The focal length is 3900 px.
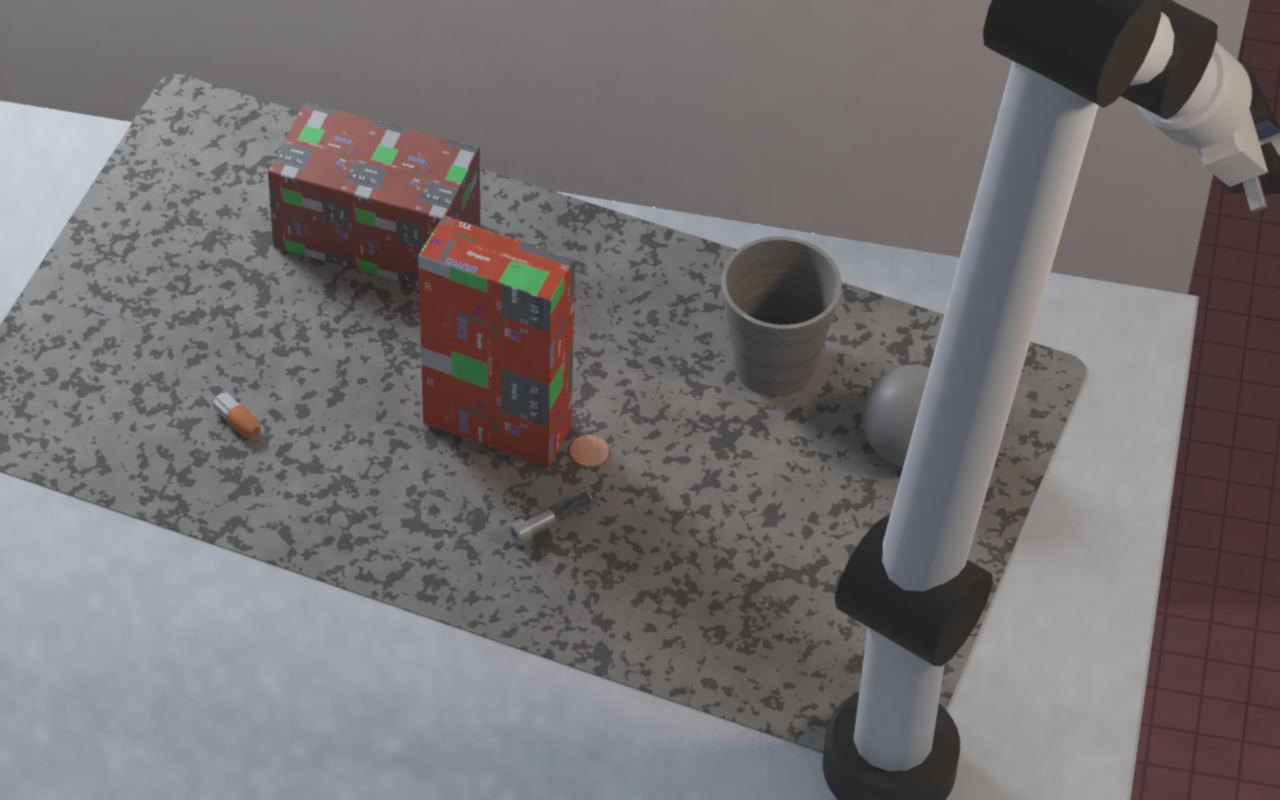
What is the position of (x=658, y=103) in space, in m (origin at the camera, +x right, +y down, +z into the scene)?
(0.015, -0.235, 3.088)

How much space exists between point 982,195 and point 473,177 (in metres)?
0.629

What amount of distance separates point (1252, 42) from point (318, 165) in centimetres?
158.4

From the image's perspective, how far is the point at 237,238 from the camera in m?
2.641

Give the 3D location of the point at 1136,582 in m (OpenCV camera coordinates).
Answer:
(0.316, 0.116, 2.483)

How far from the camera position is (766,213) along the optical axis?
3164 millimetres

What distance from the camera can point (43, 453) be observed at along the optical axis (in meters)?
2.523

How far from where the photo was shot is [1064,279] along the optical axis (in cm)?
264.0

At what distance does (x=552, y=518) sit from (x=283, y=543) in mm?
172

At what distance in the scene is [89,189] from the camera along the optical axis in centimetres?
266.5

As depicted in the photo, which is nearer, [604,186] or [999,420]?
[999,420]

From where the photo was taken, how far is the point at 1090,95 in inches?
77.20

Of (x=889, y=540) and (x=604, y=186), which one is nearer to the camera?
(x=889, y=540)

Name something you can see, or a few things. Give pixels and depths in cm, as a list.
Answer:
- box (496, 340): 244.7 cm
- cup (779, 311): 258.5 cm

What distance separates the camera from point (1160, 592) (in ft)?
11.441

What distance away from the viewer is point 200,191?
8.750ft

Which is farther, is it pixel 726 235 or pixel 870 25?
pixel 870 25

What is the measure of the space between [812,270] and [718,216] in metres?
0.634
